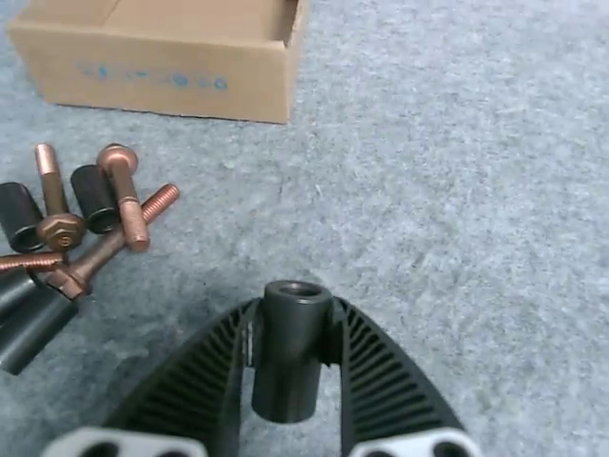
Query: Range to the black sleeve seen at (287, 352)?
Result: Its depth is about 0.117 m.
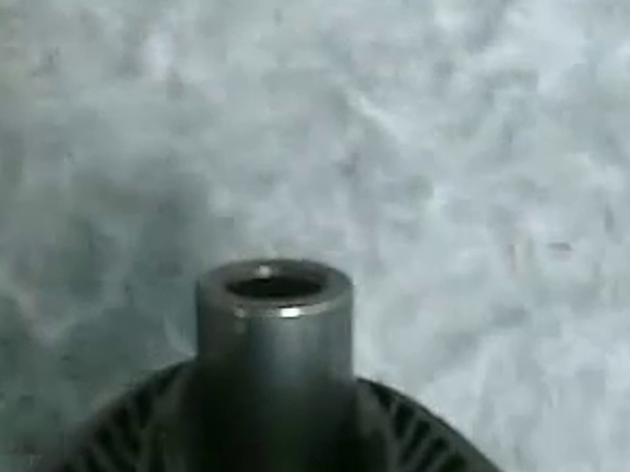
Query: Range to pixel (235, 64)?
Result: Its depth is about 0.168 m.
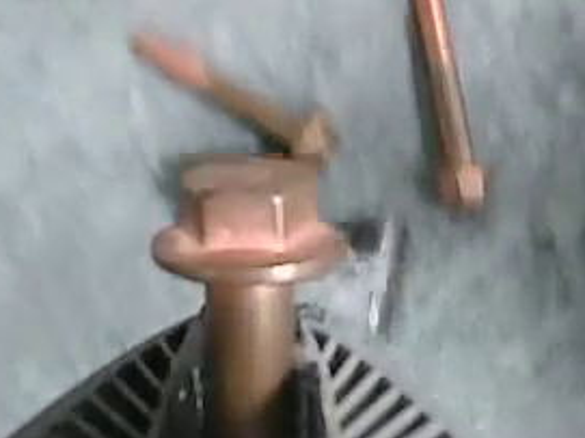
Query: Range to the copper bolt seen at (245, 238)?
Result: Its depth is about 0.125 m.
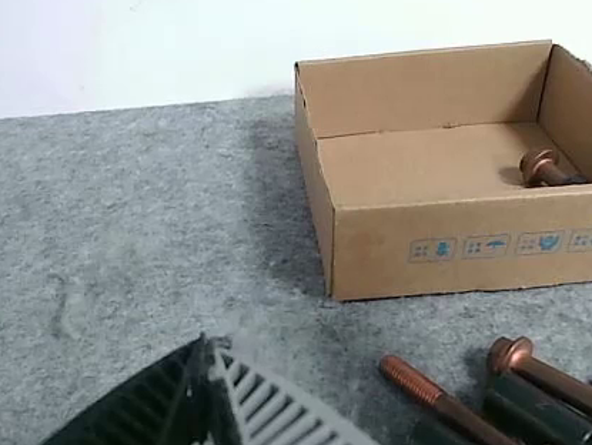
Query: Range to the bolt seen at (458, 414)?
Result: Its depth is about 0.231 m.
